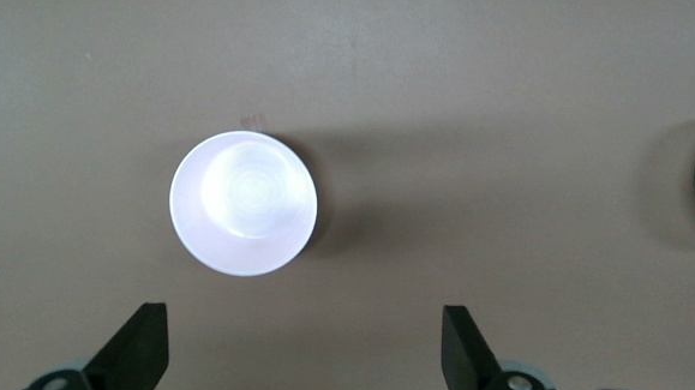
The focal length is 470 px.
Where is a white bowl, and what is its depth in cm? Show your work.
Location: (243, 193)
Endpoints: (191, 151), (295, 255)
Size in the image = √((295 − 191)² + (255 − 151)²) = 147 px
Physical size ≈ 12.0 cm
Distance = focal length × physical size ÷ size in the image = 470 × 12.0 ÷ 147 = 38.4 cm
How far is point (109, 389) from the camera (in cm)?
11.3
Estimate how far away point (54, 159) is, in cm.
41.7
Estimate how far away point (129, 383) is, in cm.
12.1
